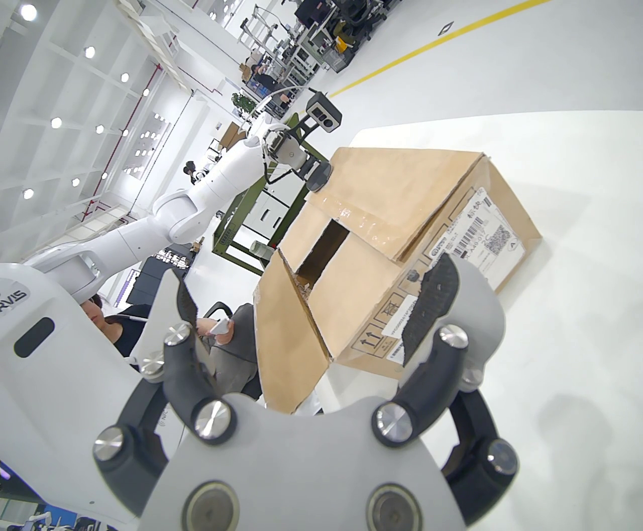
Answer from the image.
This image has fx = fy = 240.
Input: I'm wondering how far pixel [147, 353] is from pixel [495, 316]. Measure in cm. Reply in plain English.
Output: Measured in 3D, the distance from pixel [495, 316] to pixel [147, 353] is 11 cm.
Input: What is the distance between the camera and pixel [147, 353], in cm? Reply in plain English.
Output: From the lens, pixel [147, 353] is about 8 cm away.
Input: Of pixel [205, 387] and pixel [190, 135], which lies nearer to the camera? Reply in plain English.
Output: Looking at pixel [205, 387] and pixel [190, 135], the camera sits closer to pixel [205, 387].
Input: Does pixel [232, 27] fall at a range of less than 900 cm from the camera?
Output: yes
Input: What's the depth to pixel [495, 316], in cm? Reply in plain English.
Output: The distance between the lens and pixel [495, 316] is 7 cm.
